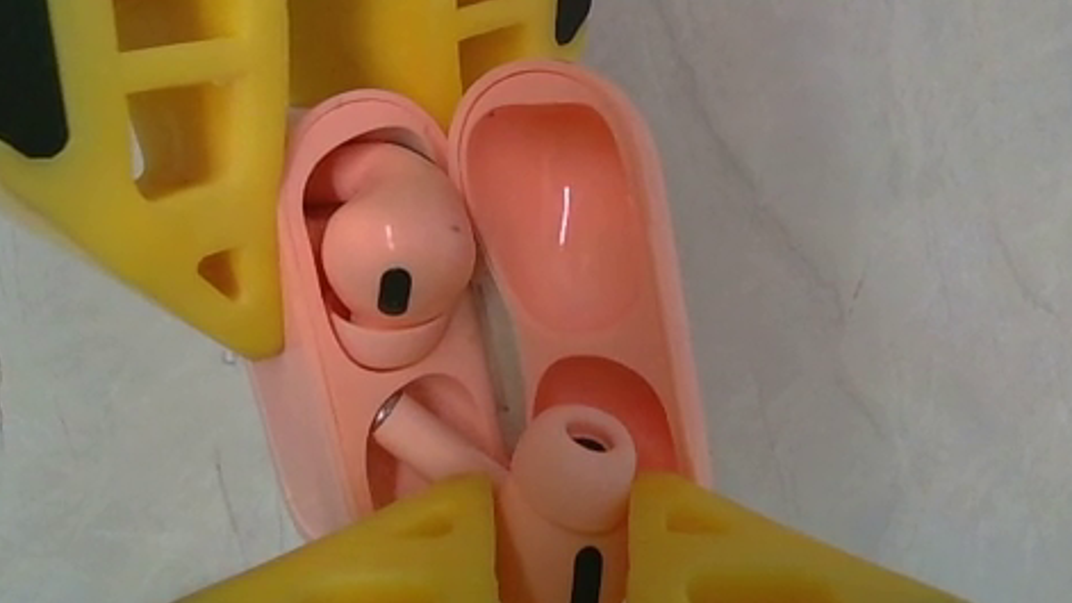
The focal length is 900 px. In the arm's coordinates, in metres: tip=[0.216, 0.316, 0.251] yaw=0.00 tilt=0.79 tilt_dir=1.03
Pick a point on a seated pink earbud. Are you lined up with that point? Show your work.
Seated pink earbud: at (392, 260)
Spot straight below the gripper: (561, 529)
Offset right in the image ≈ -0.020 m
Offset up in the image ≈ 0.026 m
Image right, in the arm's axes = (cos(yaw), sin(yaw)) = (cos(0.00), sin(0.00)) = (1.000, 0.000)
Image up, in the arm's axes = (-sin(yaw), cos(yaw)) = (0.000, 1.000)
Move = offset right × image right + offset up × image up = -0.020 × (1.000, 0.000) + 0.026 × (0.000, 1.000) = (-0.020, 0.026) m
Target = tip + move = (0.216, 0.316) + (-0.020, 0.026) = (0.196, 0.342) m
Length of the move = √((-0.020)² + 0.026²) = 0.033 m
Lined up (within 0.02 m)? 0.033 ≥ 0.02, so no
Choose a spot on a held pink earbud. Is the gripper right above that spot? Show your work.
Held pink earbud: at (570, 517)
Spot straight below the gripper: (561, 529)
Offset right in the image ≈ -0.005 m
Offset up in the image ≈ 0.002 m
Image right, in the arm's axes = (cos(yaw), sin(yaw)) = (cos(0.00), sin(0.00)) = (1.000, 0.000)
Image up, in the arm's axes = (-sin(yaw), cos(yaw)) = (0.000, 1.000)
Move = offset right × image right + offset up × image up = -0.005 × (1.000, 0.000) + 0.002 × (0.000, 1.000) = (-0.005, 0.002) m
Target = tip + move = (0.216, 0.316) + (-0.005, 0.002) = (0.211, 0.318) m
Length of the move = √((-0.005)² + 0.002²) = 0.005 m
Lined up (within 0.02 m)? 0.005 < 0.02, so yes
